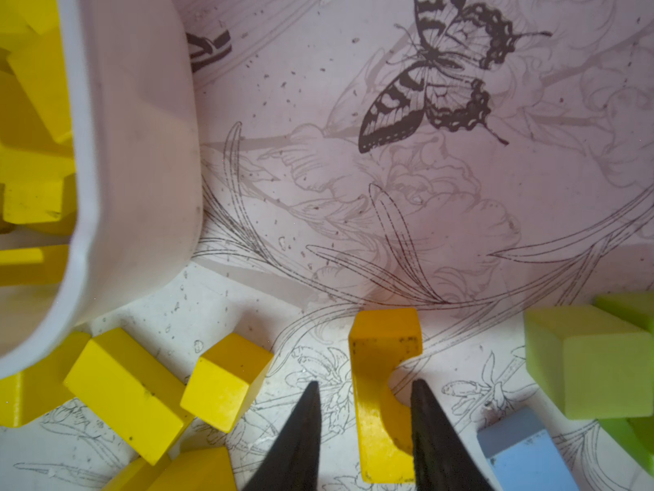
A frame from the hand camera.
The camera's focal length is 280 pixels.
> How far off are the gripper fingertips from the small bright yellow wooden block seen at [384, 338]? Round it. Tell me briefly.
Close to 2 centimeters.
